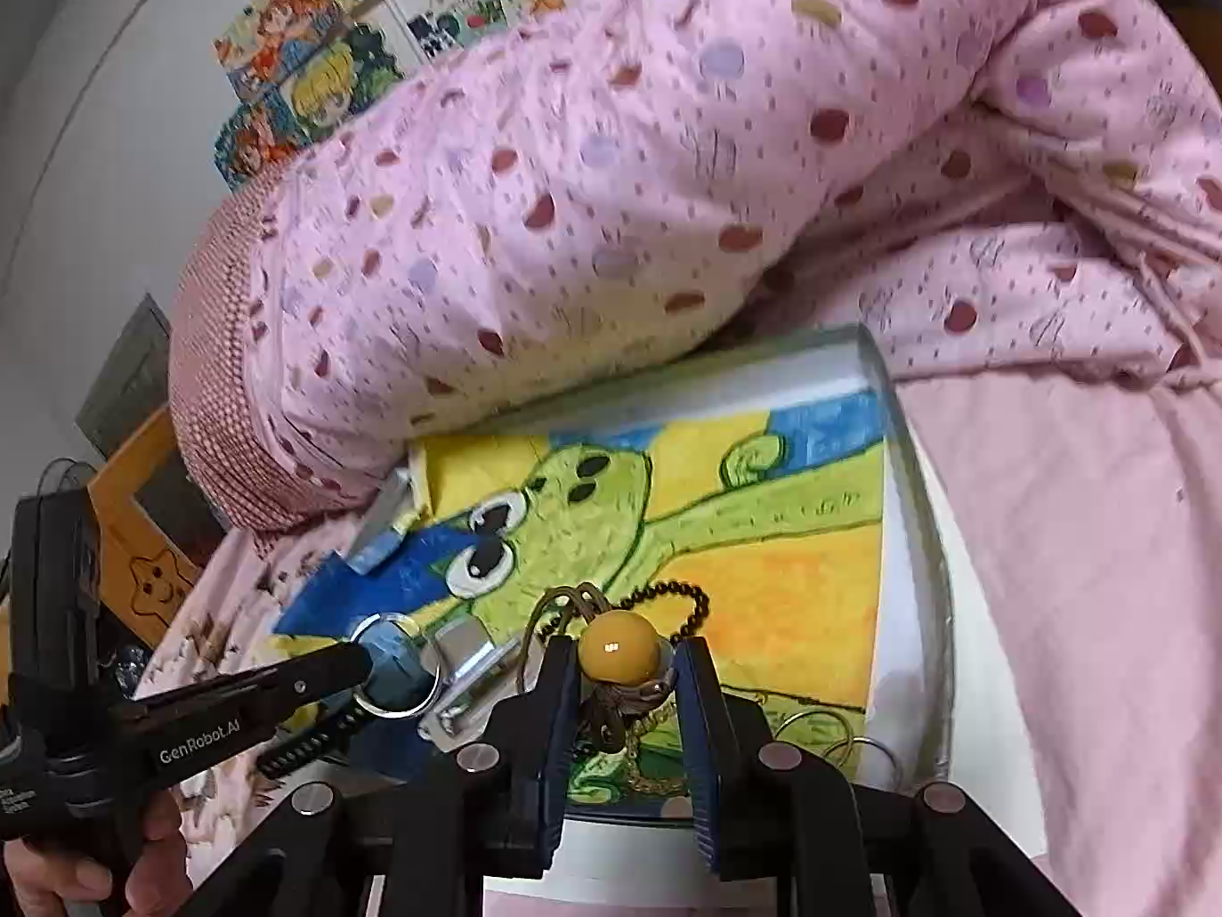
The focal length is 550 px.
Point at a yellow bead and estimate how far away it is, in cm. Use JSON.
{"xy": [617, 647], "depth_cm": 11.5}
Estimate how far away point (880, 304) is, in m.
0.265
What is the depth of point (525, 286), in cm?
24.6
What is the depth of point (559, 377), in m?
0.319
